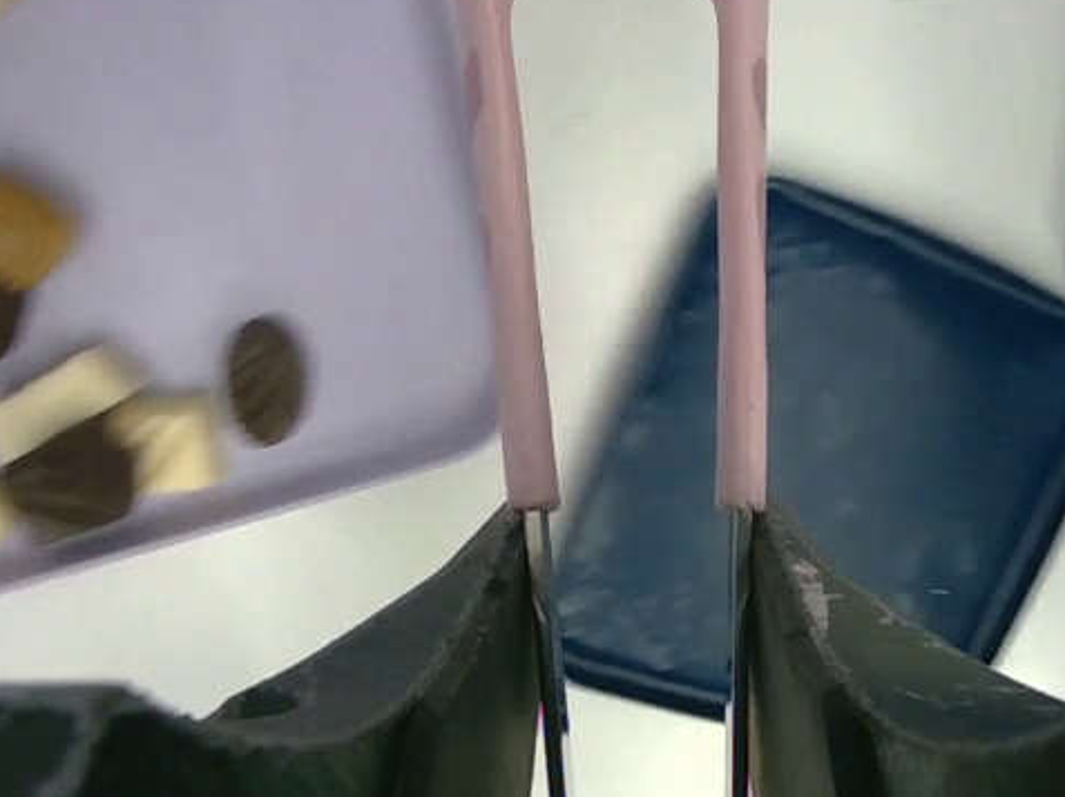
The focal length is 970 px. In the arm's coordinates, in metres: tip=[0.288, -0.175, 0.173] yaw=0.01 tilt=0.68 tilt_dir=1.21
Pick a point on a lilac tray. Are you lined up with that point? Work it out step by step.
Lilac tray: at (215, 77)
Spot straight below the gripper: (499, 320)
Offset right in the picture ≈ -0.073 m
Offset up in the picture ≈ 0.072 m
Picture right, in the arm's axes = (cos(yaw), sin(yaw)) = (cos(0.01), sin(0.01)) = (1.000, 0.010)
Picture up, in the arm's axes = (-sin(yaw), cos(yaw)) = (-0.010, 1.000)
Move = offset right × picture right + offset up × picture up = -0.073 × (1.000, 0.010) + 0.072 × (-0.010, 1.000) = (-0.074, 0.071) m
Goal = tip + move = (0.288, -0.175) + (-0.074, 0.071) = (0.214, -0.104) m
Distance to move = √((-0.074)² + 0.071²) = 0.103 m
Lined up (within 0.02 m)? 0.103 ≥ 0.02, so no
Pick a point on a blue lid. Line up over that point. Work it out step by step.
Blue lid: at (943, 373)
Spot straight below the gripper: (499, 320)
Offset right in the picture ≈ 0.159 m
Offset up in the picture ≈ -0.029 m
Picture right, in the arm's axes = (cos(yaw), sin(yaw)) = (cos(0.01), sin(0.01)) = (1.000, 0.010)
Picture up, in the arm's axes = (-sin(yaw), cos(yaw)) = (-0.010, 1.000)
Move = offset right × picture right + offset up × picture up = 0.159 × (1.000, 0.010) + (-0.029) × (-0.010, 1.000) = (0.159, -0.027) m
Goal = tip + move = (0.288, -0.175) + (0.159, -0.027) = (0.447, -0.202) m
Distance to move = √(0.159² + (-0.027)²) = 0.161 m
Lined up to begin with (within 0.02 m)? 0.161 ≥ 0.02, so no
